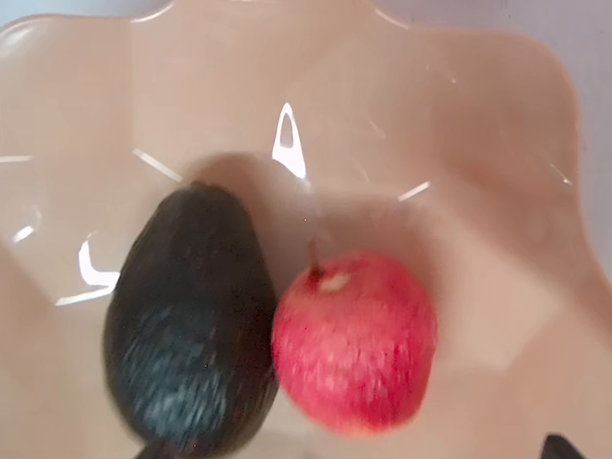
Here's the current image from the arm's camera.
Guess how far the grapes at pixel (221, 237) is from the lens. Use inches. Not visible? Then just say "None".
None
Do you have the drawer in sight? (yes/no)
No
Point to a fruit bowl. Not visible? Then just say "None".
(558, 96)
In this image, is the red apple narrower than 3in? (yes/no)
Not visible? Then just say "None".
Yes
